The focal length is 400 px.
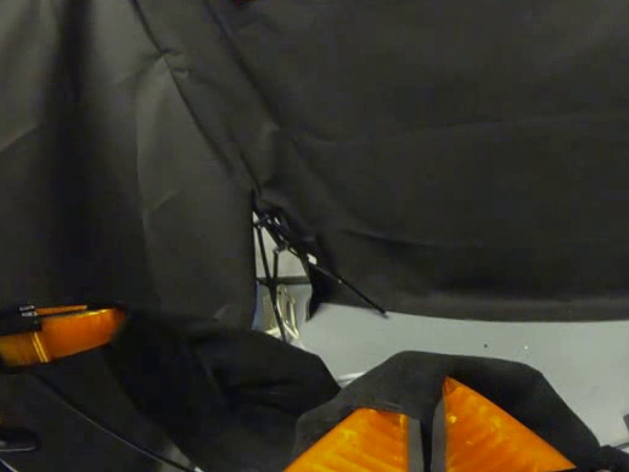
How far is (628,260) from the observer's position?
30.62 inches

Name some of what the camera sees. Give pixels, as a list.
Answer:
- garment (220, 372)

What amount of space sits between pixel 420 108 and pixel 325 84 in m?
0.234

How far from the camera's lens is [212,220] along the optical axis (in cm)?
108.8

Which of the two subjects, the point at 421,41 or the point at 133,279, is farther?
the point at 133,279

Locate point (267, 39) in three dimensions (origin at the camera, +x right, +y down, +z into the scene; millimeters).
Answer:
(-143, -521, 822)

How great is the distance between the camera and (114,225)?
3.143 feet

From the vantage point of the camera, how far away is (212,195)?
3.517 ft

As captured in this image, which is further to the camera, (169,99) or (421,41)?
(169,99)

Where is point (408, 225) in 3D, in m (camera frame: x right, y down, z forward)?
(0.253, -0.031, 1.032)

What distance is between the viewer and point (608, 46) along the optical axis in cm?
47.3

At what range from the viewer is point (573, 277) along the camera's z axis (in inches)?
35.50

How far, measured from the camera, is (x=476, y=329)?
1092 millimetres

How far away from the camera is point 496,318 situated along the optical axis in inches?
42.54

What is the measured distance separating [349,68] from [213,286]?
2.547 feet

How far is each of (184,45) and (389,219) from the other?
2.647ft

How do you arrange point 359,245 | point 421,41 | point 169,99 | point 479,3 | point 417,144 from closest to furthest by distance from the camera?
point 479,3, point 421,41, point 417,144, point 169,99, point 359,245

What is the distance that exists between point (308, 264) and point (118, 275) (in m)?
0.603
